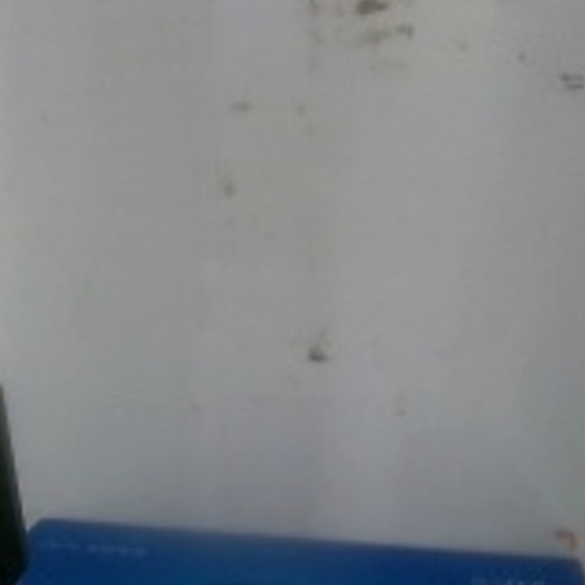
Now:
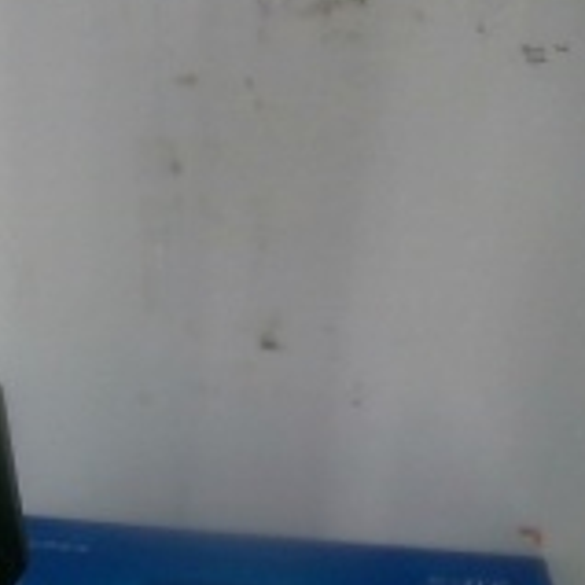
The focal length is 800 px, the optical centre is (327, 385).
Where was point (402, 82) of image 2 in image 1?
[447, 109]
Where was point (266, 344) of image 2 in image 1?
[314, 356]
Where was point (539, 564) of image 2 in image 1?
[575, 566]
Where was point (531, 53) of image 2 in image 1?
[570, 80]
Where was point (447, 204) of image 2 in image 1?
[488, 223]
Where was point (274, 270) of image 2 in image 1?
[322, 286]
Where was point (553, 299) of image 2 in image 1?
out of view
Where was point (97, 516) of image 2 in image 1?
[149, 521]
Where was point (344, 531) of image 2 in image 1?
[386, 534]
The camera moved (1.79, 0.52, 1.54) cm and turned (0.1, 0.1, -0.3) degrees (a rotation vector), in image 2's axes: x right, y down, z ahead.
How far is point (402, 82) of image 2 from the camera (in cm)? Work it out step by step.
Match in image 1: (447, 109)
Lens distortion: small
Corrected for the turn = (447, 109) rotated by (-0.1, -0.1, 0.3) degrees = (447, 111)
Parallax in x = 447 - 402 = 45 px
Pixels from centre = 447 - 327 = 120 px
Depth = (focal length * move right - pixels from centre * move ahead) / parallax = (800 * 1.79 - 120 * 1.54) / 45 = (1432 - 184.8) / 45 = 1247.2 / 45 = 27.7 cm
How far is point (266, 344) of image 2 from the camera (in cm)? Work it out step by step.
Match in image 1: (314, 356)
Lens distortion: small
Corrected for the turn = (314, 356) rotated by (-0.1, -0.1, 0.3) degrees = (313, 357)
Parallax in x = 313 - 266 = 47 px
Pixels from centre = 313 - 327 = -14 px
Depth = (focal length * move right - pixels from centre * move ahead) / parallax = (800 * 1.79 - (-14) * 1.54) / 47 = (1432 - (-21.56)) / 47 = 1453.56 / 47 = 30.9 cm
